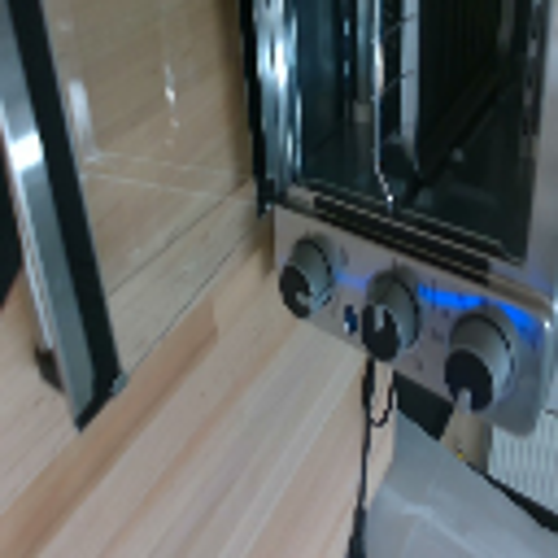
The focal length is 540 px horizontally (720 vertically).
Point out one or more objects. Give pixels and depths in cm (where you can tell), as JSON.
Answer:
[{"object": "oven", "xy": [403, 154], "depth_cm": 37.1}, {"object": "cable", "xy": [368, 442]}]

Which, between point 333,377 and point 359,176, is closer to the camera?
point 359,176

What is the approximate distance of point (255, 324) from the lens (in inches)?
17.38

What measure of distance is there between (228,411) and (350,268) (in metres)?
0.14

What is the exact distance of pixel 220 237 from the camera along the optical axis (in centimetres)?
38.3

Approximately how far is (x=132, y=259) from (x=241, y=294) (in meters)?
0.12

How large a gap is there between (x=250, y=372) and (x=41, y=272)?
0.782 ft

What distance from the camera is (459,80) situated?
404 mm

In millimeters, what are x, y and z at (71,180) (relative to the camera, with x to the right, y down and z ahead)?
(-91, -32, 237)

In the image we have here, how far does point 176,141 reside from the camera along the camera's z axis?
1.096 feet

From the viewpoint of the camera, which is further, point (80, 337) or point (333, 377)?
point (333, 377)

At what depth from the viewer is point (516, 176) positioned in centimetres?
35.7

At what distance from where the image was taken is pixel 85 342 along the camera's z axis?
25.8 centimetres

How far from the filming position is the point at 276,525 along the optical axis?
534 millimetres

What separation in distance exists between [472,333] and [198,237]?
0.590ft

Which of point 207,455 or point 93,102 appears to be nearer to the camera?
point 93,102

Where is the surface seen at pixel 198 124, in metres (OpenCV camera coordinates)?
(-0.052, -0.074, 0.346)

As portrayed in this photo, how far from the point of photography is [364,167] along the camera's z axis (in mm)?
389
